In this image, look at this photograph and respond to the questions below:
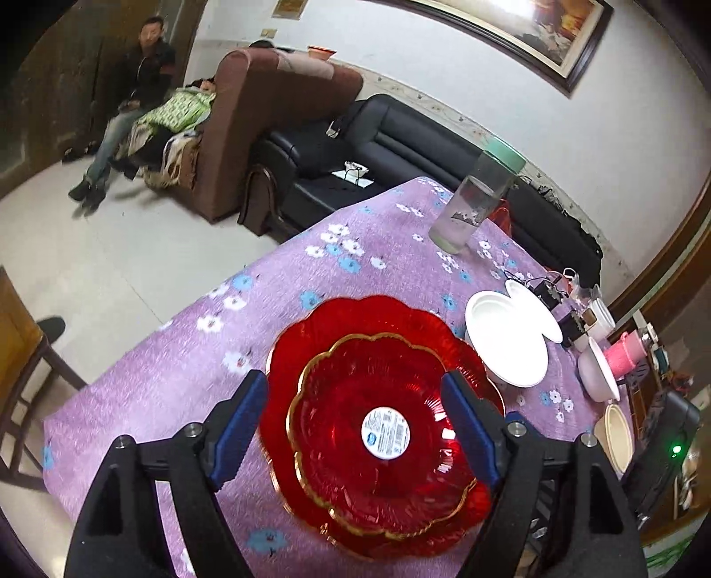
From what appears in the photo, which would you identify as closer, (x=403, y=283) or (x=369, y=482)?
(x=369, y=482)

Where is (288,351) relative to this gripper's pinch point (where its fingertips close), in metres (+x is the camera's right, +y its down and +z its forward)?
(-0.042, -0.002, 0.039)

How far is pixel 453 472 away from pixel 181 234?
57.66 inches

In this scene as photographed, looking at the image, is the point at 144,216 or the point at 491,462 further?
the point at 144,216

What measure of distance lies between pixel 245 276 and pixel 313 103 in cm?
137.1

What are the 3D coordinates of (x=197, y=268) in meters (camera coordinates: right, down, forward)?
(-0.723, -0.140, 1.097)

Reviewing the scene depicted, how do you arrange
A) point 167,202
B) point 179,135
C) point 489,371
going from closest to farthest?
point 489,371 → point 179,135 → point 167,202

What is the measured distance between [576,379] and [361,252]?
46.5cm

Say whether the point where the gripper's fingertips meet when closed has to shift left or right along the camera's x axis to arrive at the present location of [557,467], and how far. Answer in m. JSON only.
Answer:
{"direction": "right", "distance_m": 0.062}

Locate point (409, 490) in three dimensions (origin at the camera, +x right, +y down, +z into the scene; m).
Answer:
(0.040, 0.144, 0.166)

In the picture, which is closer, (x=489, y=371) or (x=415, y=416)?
(x=415, y=416)

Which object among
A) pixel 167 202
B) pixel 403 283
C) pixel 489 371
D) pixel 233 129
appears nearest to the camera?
pixel 489 371

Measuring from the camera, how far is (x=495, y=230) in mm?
624

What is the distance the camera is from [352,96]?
1391 millimetres

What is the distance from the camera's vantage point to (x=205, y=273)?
110.1 centimetres

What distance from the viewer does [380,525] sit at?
5.04 inches

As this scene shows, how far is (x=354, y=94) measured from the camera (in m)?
1.39

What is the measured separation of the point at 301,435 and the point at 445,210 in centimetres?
39.1

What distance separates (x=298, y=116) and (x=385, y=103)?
0.53 metres

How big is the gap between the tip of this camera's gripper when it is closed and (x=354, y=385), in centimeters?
8.5

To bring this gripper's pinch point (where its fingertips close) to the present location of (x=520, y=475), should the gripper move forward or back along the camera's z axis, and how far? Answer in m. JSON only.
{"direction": "back", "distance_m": 0.079}

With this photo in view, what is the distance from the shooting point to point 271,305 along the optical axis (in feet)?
0.74

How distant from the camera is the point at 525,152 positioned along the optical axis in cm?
125.1

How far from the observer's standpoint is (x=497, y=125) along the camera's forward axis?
1.24 m

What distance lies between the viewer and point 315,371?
0.607ft

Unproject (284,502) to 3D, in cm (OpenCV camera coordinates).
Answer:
(-3.5, 10.0, 10.4)

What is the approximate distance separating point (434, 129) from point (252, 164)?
1.01m
